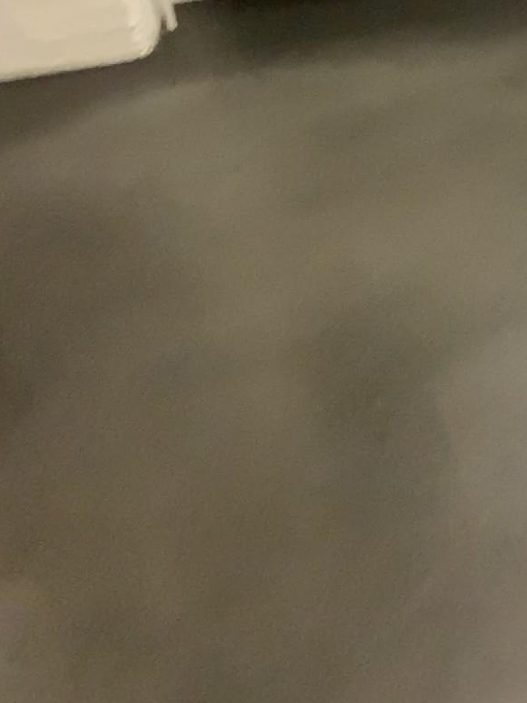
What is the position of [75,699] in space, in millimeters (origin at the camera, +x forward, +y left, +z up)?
(1885, 228, -424)

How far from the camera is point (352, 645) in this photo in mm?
1856

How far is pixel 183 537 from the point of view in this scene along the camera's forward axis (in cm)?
209

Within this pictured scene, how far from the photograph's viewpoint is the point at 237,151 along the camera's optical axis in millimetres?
3037

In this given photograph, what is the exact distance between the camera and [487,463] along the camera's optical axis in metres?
2.08

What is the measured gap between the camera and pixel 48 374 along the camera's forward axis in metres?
2.49

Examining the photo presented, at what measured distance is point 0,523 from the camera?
2191 mm

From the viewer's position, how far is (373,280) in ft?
8.32

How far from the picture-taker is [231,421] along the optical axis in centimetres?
229

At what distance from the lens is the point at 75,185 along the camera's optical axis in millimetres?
3052
